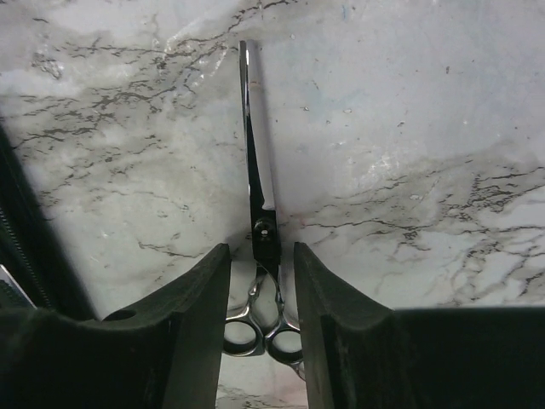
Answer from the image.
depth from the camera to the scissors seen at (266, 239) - 14.8 centimeters
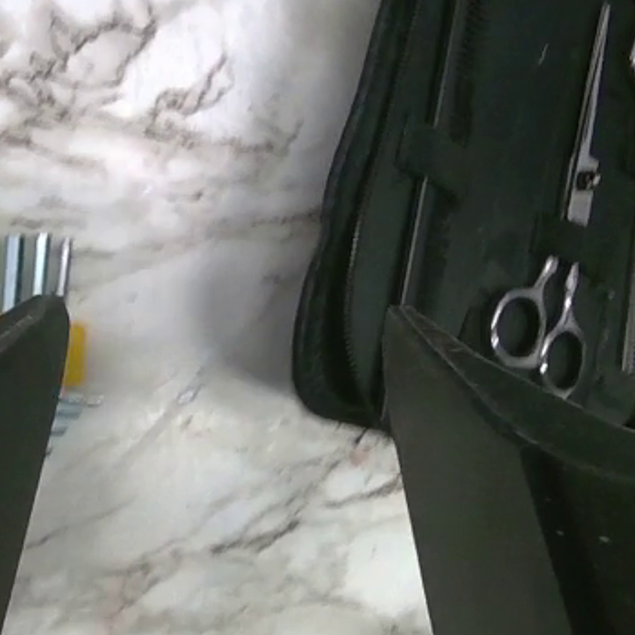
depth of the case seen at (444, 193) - 22.7 centimeters
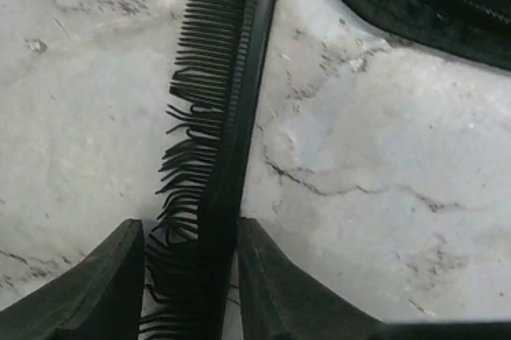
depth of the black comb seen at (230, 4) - 14.0 centimeters
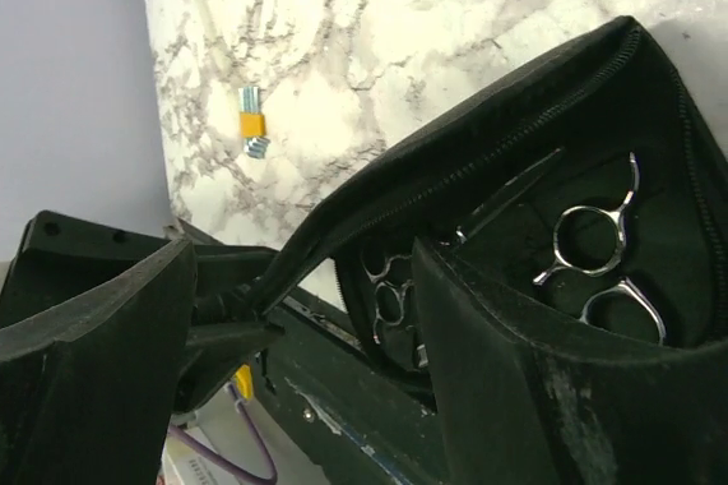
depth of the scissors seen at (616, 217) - 16.1 centimeters
